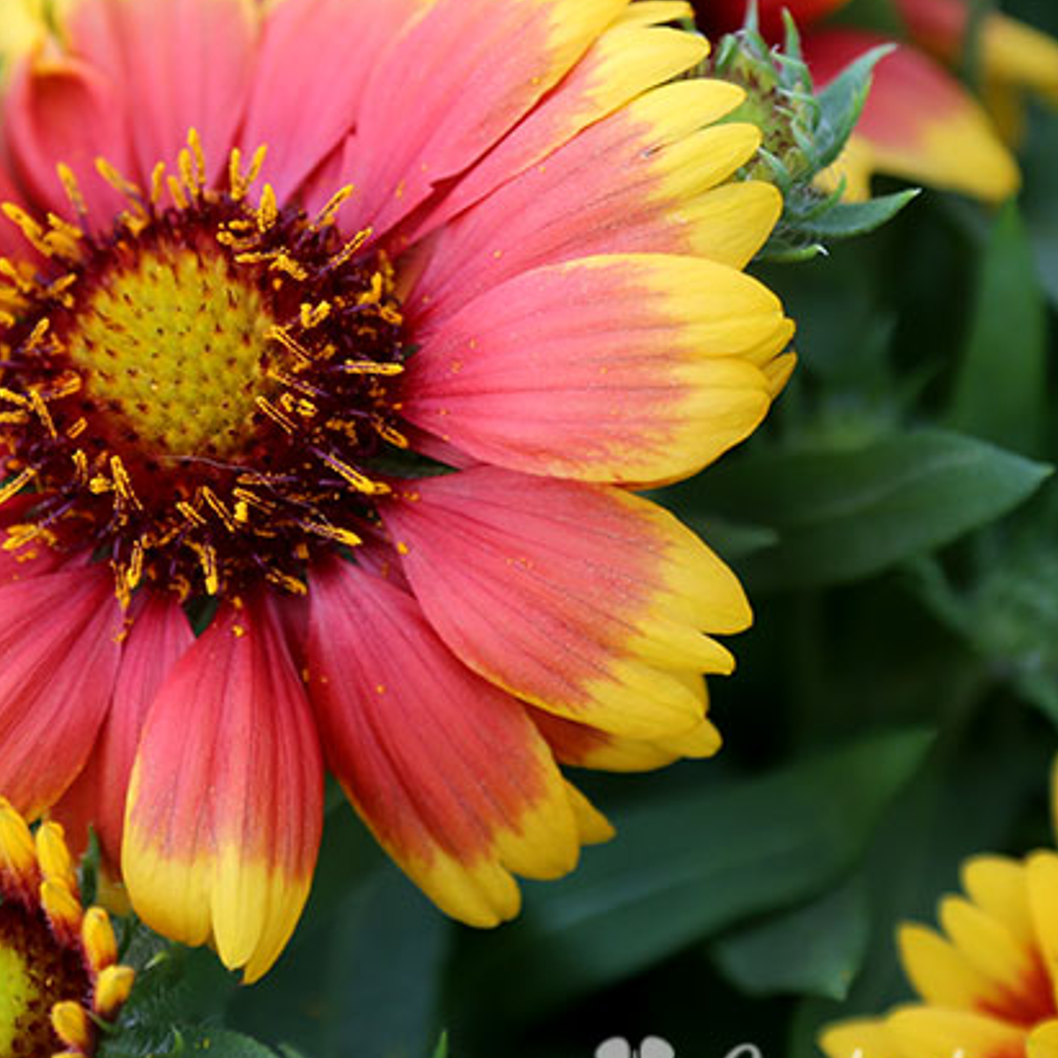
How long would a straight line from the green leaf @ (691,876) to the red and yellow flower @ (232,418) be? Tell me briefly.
My estimate is 5.2 cm.
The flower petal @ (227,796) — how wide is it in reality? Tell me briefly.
Around 1.2 cm, I'd say.
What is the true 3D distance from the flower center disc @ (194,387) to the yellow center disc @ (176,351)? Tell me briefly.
approx 0.3 cm
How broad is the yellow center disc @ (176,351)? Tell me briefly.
It measures about 1.3 cm.
